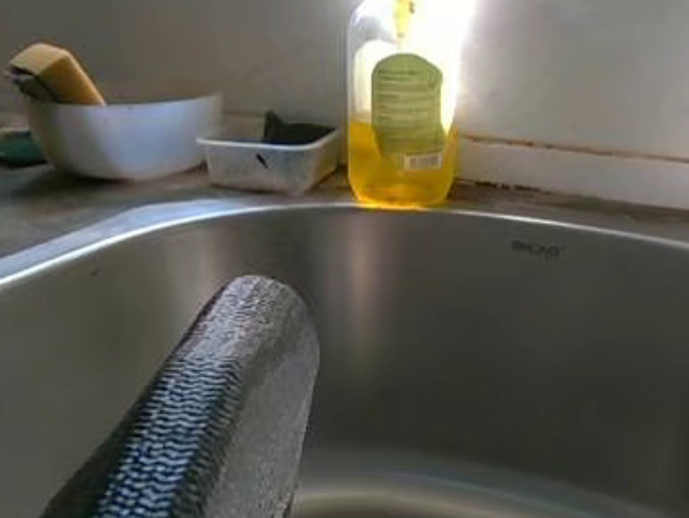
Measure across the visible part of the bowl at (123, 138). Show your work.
Real size ≈ 10.9 cm
Edges: (36, 140), (198, 137)
Size in the image = sqrt((198 - 36)^2 + (140 - 137)^2) = 162 px
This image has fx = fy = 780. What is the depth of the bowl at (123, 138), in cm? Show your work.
Depth = focal length * real size / size in the image = 780 * 10.9 / 162 = 52.5 cm
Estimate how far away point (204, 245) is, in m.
0.461
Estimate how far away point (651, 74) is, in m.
0.484
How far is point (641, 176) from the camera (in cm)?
50.2
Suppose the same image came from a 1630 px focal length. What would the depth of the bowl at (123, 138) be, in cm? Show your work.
Depth = focal length * real size / size in the image = 1630 * 10.9 / 162 = 109.7 cm
